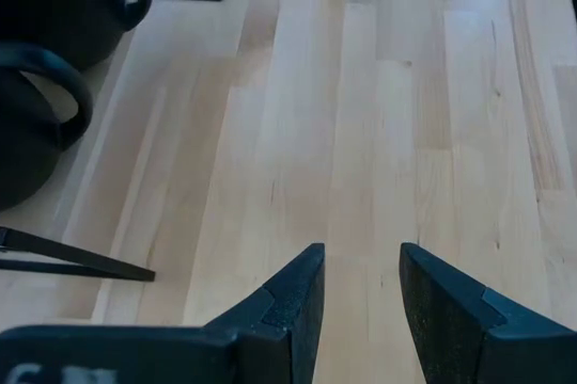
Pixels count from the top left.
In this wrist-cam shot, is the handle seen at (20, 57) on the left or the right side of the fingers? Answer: Left
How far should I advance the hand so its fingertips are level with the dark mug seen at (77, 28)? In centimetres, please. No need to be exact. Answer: 17 centimetres
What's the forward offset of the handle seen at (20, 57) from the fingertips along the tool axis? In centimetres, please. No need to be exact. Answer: 9 centimetres
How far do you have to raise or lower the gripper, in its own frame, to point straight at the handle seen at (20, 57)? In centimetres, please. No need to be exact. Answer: Up by 6 centimetres
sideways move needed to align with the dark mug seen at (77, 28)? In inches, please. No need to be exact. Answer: Left by 7 inches
